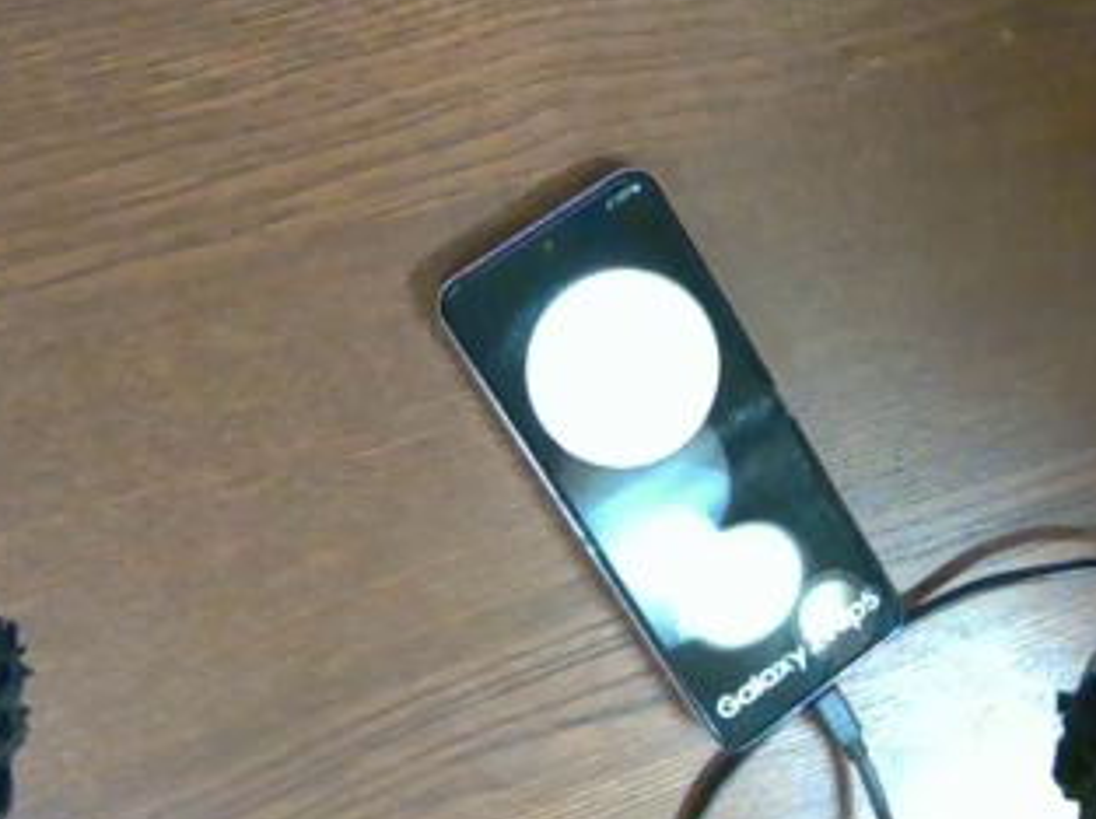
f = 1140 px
To pick up the phone, how wide is it across? Round it.
Roughly 3 inches

Can you estimate how long the phone is? Round it.
Roughly 6 inches

What's the distance to the phone from the camera position? Round it.
Roughly 12 inches

